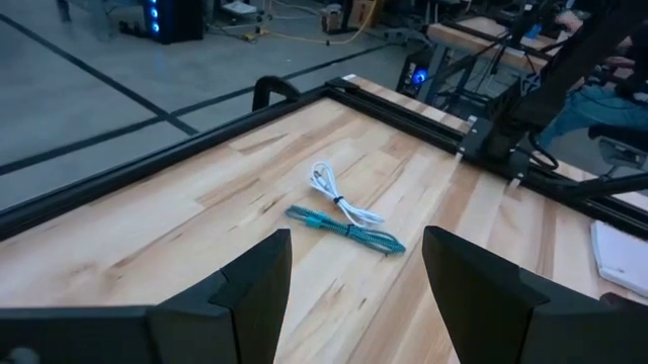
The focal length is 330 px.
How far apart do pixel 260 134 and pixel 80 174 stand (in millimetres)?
1451

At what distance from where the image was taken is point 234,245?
0.362 m

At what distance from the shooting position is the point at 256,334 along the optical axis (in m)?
0.070

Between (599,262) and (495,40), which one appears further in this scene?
(495,40)

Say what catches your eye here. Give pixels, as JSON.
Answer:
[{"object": "teal cable", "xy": [349, 229]}, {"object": "white cable", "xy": [340, 199]}]

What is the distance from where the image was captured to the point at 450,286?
0.087 m

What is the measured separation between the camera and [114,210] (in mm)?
365

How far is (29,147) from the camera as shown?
1.619 metres

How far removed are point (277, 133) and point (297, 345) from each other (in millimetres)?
365

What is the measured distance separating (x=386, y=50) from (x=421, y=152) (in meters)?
4.160

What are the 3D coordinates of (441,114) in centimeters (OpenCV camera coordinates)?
(27.2, -16.7, 77.6)

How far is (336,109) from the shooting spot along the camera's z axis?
2.273 feet

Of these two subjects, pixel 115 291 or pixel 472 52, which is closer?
pixel 115 291

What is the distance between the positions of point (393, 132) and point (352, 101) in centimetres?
12.1

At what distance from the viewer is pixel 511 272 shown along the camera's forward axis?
0.236ft

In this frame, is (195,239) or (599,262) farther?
(599,262)

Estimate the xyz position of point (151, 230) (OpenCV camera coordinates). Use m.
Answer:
(-0.192, 0.049, 0.355)

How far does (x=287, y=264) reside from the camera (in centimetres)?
9.5
